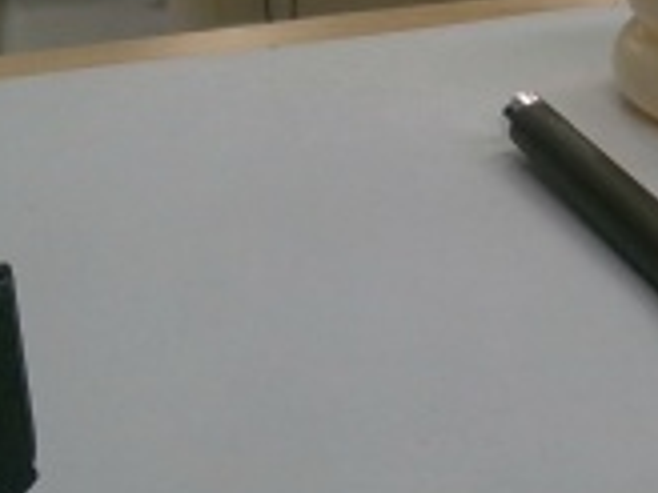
<question>how far away is pixel x=150, y=378 from the camera in this shot
Answer in cm. Just the number.</question>
<answer>22.5</answer>
<question>how far away is pixel x=314, y=446 from the camera in this shot
Answer in cm. Just the number.</question>
<answer>20.3</answer>
<question>how far away is pixel x=278, y=418 from the camera in this shot
Answer in cm. Just the number.</question>
<answer>21.1</answer>
<question>how far away is pixel x=355, y=190 from the camera in this shot
Answer in cm. Just the number.</question>
<answer>30.9</answer>
<question>how far away is pixel x=459, y=158 from the camera in this shot
Answer in cm. Just the number.</question>
<answer>33.0</answer>
